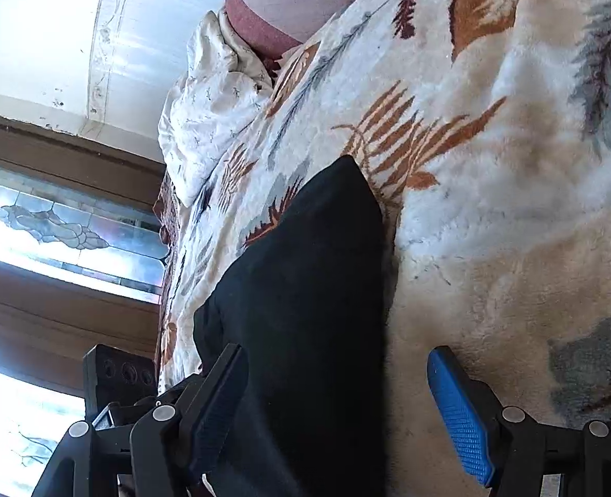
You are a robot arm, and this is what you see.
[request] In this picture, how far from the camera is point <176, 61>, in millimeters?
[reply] 864
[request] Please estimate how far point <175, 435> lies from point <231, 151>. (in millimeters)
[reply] 570
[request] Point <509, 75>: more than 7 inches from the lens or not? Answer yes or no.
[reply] No
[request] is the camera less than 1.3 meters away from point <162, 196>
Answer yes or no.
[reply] Yes
